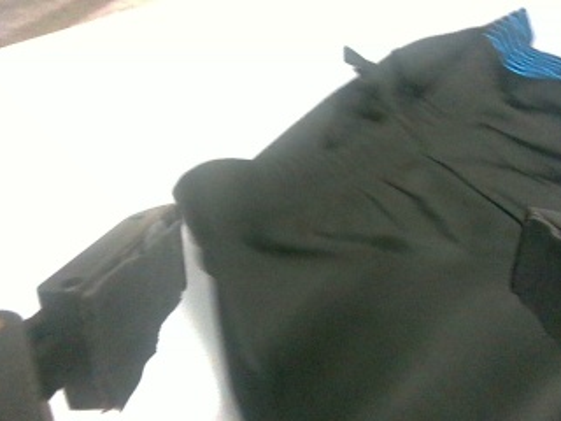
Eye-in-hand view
the surface at (556,156) distance from viewpoint:
21.6 centimeters
distance the surface at (167,356) to the surface at (486,121):
21.7 centimeters
d(the surface at (102,95), the surface at (556,156)):
28.2 centimeters
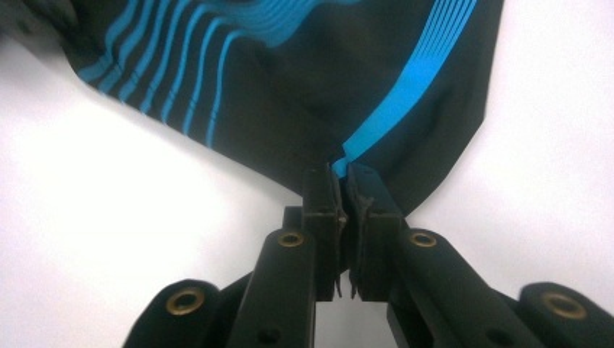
the surface at (608,206) distance from viewpoint:
13.0 centimeters
distance the surface at (577,71) to the surface at (288,141):
15.3 centimeters
d(the surface at (410,195), the surface at (128,250)):
10.4 centimeters
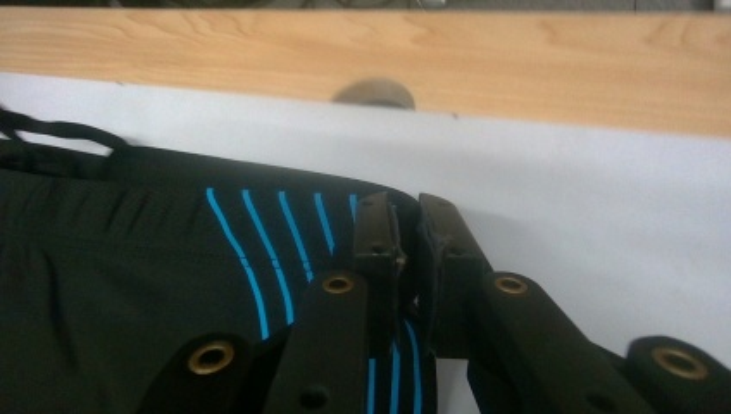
the surface at (700,313) distance from viewpoint:
11.1 centimeters
distance the surface at (157,257) to the surface at (345,23):
18.6 centimeters
d(the surface at (700,313), the surface at (411,56)):
17.6 centimeters
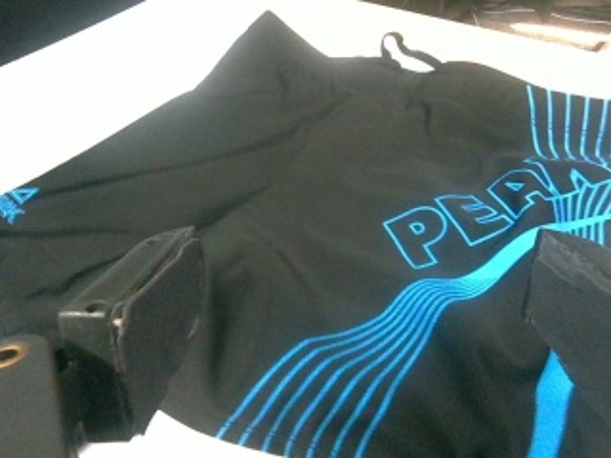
the surface at (594,334) distance from viewpoint:
7.1 centimeters
distance the surface at (346,231) to the surface at (159,245):
17.1 centimeters
d(the surface at (243,279), the surface at (2,33)):
49.9 centimeters
